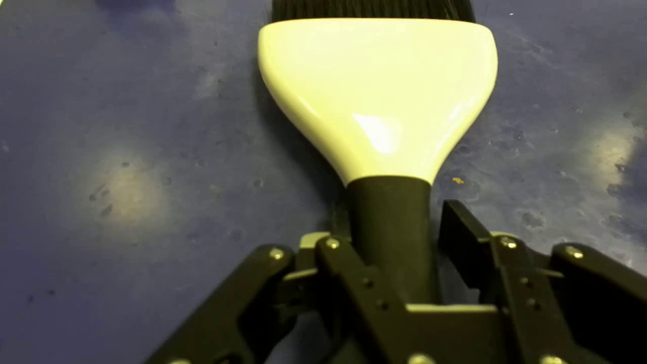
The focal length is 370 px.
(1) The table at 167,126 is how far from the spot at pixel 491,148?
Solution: They're about 7.2 in apart.
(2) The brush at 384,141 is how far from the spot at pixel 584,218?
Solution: They're about 4.1 in apart.
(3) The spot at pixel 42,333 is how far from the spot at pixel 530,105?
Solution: They're about 10.7 in apart.
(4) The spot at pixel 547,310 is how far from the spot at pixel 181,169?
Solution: They're about 6.8 in apart.
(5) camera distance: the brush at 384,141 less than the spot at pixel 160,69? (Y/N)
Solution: Y.
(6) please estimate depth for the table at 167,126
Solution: It's roughly 8.4 in from the lens.
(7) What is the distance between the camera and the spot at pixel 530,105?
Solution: I'd say 8.8 in.
